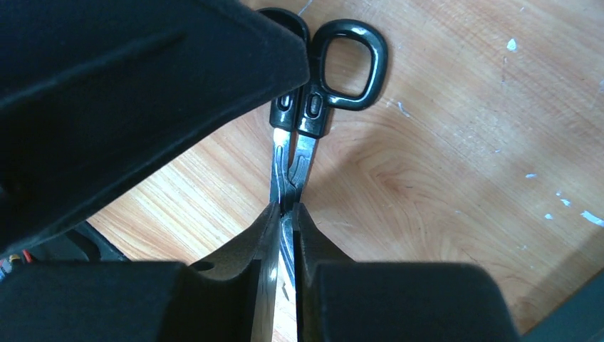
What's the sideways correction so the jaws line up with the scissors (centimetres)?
Roughly 0.7cm right for the scissors.
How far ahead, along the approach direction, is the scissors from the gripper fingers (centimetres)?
Around 2.3cm to go.
